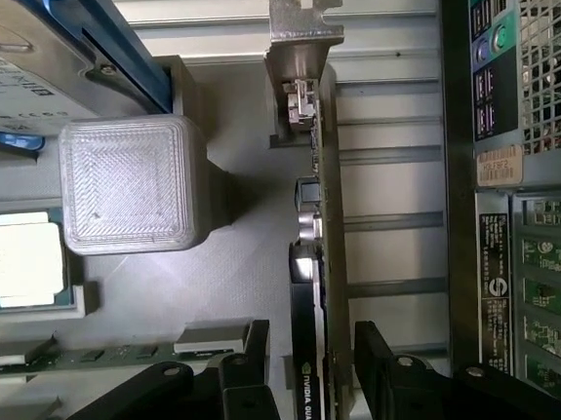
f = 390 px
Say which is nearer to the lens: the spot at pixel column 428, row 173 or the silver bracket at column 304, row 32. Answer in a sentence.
Weighing the spot at pixel column 428, row 173 against the silver bracket at column 304, row 32 for camera distance, the nearer is the silver bracket at column 304, row 32.
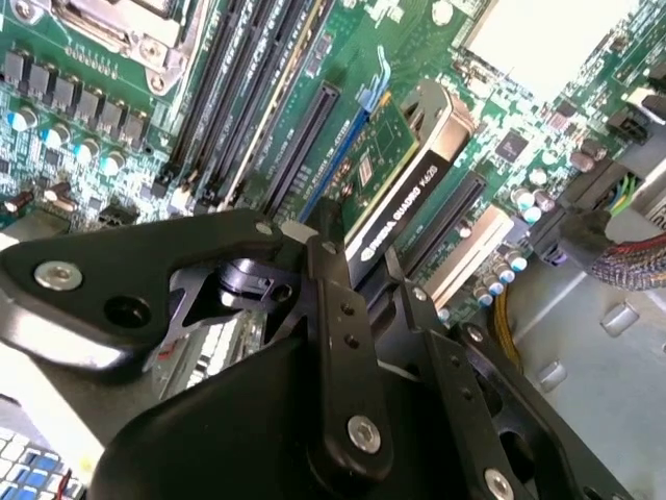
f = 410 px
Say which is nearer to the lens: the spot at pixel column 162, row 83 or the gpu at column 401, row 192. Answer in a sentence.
Weighing the spot at pixel column 162, row 83 against the gpu at column 401, row 192 for camera distance, the nearer is the gpu at column 401, row 192.
